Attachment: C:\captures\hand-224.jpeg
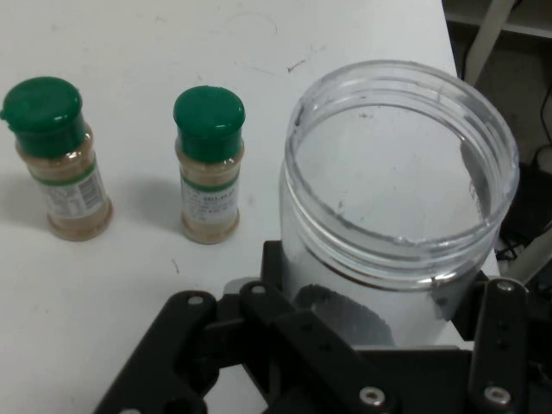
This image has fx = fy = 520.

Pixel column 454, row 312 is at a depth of 158 mm.
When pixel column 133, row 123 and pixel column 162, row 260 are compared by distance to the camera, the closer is pixel column 162, row 260.
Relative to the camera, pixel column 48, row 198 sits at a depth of 292 mm.
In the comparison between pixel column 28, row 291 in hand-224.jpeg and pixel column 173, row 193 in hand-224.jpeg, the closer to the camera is pixel column 28, row 291 in hand-224.jpeg.
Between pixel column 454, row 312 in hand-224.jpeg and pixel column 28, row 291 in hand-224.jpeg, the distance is 244 mm.
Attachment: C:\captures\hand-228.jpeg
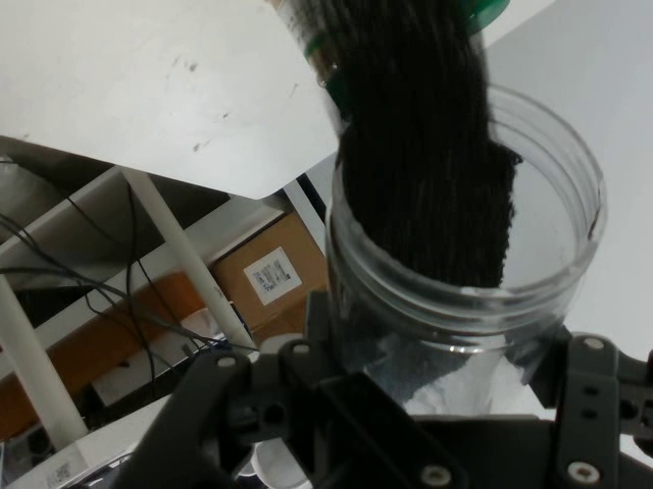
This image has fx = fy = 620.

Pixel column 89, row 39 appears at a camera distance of 338 mm.
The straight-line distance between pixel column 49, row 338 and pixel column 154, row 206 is 343 mm.
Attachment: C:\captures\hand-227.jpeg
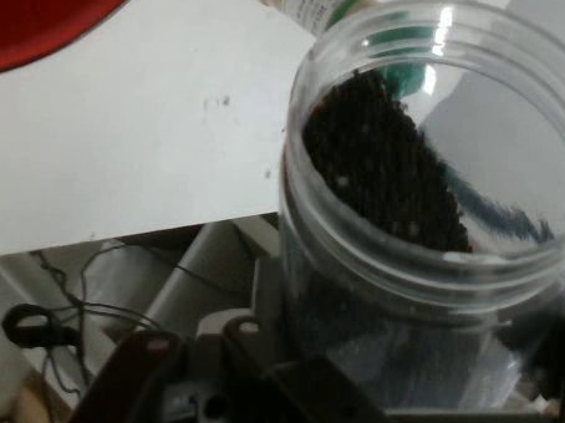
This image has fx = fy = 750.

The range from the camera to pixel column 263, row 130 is 535 mm.
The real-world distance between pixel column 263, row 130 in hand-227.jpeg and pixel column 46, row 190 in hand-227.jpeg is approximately 186 mm.
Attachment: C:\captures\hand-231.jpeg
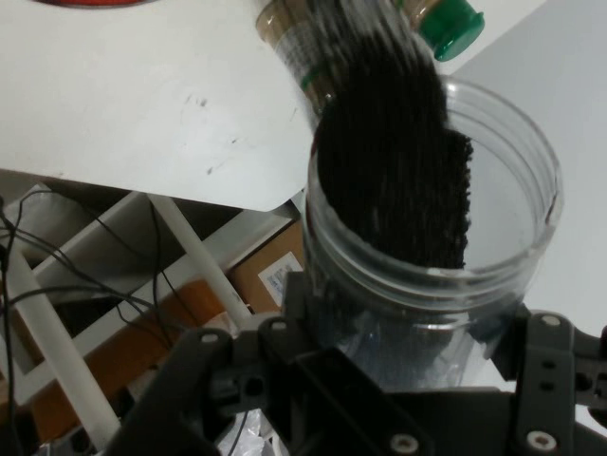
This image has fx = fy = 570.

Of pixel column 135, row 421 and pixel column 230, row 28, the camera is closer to pixel column 135, row 421.
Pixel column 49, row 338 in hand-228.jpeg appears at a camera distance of 1226 mm.
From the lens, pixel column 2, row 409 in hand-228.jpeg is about 1377 mm away.
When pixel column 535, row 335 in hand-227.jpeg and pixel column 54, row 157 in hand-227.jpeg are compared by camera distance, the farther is pixel column 54, row 157 in hand-227.jpeg.
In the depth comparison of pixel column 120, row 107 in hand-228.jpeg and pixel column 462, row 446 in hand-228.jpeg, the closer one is pixel column 462, row 446 in hand-228.jpeg.
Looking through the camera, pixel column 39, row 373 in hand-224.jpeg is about 277 mm away.
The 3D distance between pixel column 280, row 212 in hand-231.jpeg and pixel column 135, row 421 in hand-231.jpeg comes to 1156 mm.
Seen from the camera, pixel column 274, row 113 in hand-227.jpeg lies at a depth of 533 mm.
